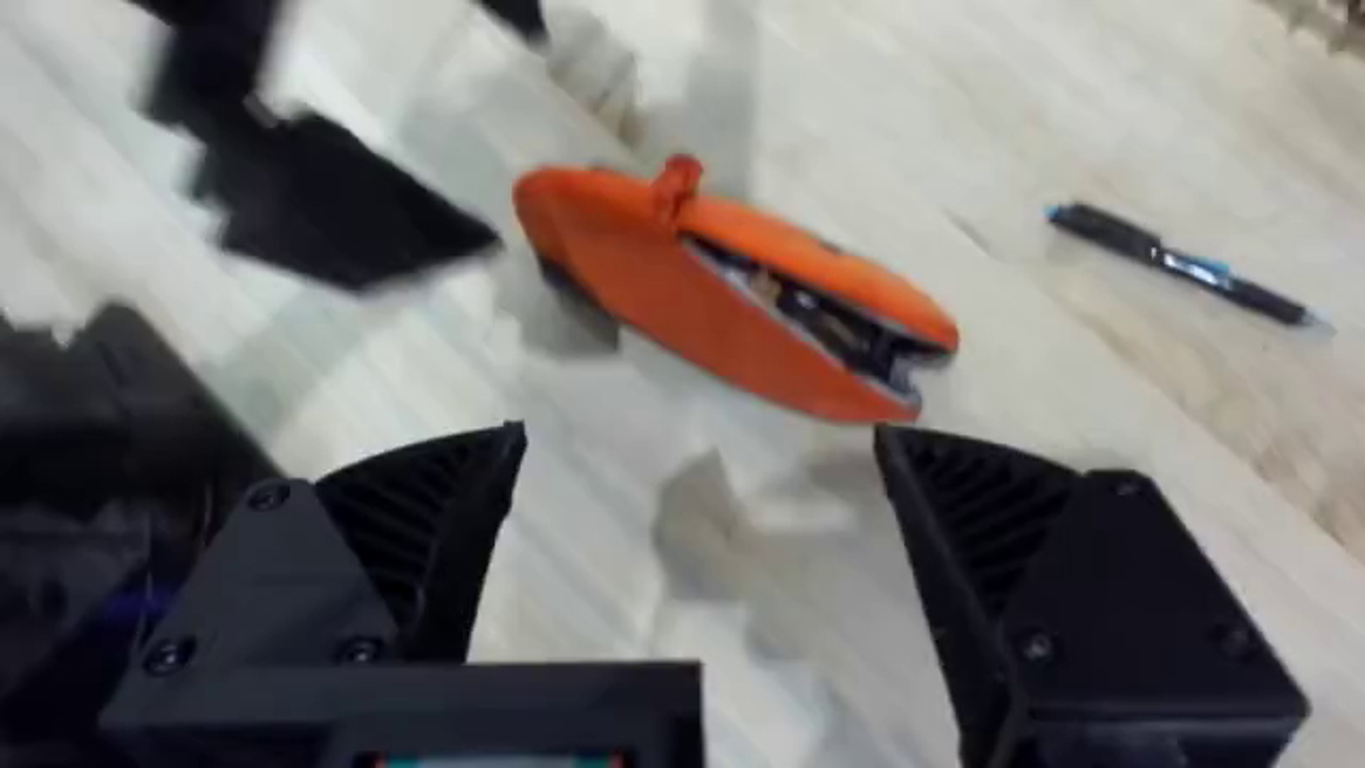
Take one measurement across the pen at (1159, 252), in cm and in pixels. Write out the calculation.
True span ~ 14.2 cm
Edges: (1052, 207), (1319, 320)
Span in pixels = sqrt((1319 - 1052)**2 + (320 - 207)**2) = 290 px
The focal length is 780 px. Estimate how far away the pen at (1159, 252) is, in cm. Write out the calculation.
Depth = focal length * true span / span in pixels = 780 * 14.2 / 290 = 38.2 cm
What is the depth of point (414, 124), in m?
0.484
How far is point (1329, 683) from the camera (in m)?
0.378
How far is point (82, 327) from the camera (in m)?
0.506
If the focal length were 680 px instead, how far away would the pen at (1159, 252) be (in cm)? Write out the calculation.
Depth = focal length * true span / span in pixels = 680 * 14.2 / 290 = 33.3 cm
